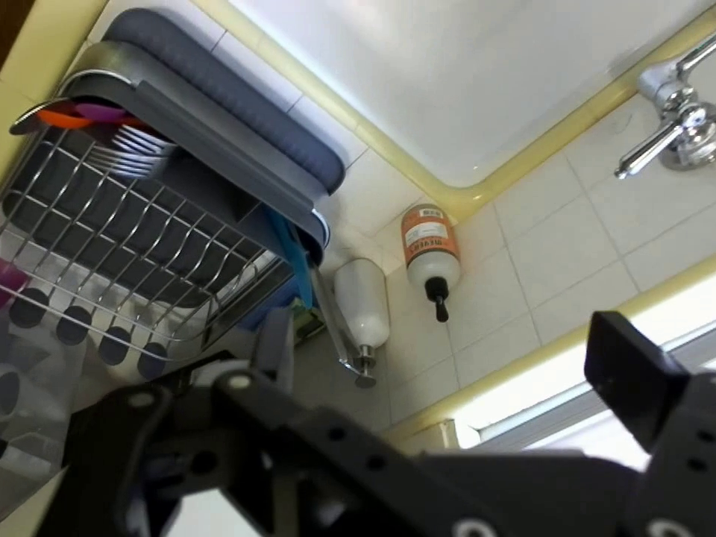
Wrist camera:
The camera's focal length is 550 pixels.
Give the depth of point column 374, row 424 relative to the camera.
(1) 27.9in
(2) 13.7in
1
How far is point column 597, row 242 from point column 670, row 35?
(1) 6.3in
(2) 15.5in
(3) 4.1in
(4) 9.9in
4
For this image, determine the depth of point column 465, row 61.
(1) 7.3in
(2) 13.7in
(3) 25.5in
3
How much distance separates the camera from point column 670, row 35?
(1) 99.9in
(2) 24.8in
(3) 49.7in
2
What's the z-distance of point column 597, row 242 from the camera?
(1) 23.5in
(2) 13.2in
1
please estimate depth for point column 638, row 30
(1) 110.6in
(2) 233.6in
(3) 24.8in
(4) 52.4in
3
